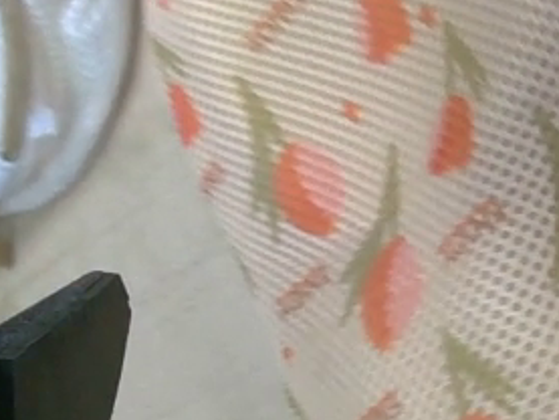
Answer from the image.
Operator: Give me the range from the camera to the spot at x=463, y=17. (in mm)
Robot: ~214 mm
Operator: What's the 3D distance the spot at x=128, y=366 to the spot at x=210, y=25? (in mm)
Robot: ~154 mm
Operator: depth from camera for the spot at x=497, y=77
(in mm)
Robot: ~206 mm
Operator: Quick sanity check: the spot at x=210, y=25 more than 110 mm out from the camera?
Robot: yes
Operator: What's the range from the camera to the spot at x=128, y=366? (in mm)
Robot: ~354 mm
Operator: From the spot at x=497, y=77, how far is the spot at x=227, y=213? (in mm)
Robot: ~98 mm
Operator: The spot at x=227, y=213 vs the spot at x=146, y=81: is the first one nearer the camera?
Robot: yes
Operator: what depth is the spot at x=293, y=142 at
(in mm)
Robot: ~250 mm
